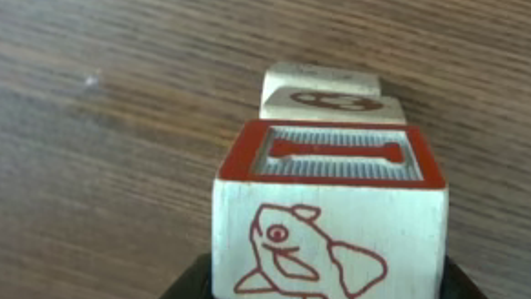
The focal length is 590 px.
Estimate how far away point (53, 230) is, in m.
0.195
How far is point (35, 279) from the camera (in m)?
0.197
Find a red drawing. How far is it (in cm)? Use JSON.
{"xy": [314, 268], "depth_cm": 8.3}
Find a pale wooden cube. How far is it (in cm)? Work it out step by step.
Position in the image: (329, 188)
Edges: (213, 256), (442, 263)
Apparent size = √((442 - 213)² + (263 - 256)²) = 229 px
True size ≈ 3.2 cm
Depth = focal length · true size / apparent size = 590 · 3.2 / 229 = 8.2 cm
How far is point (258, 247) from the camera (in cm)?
8.2
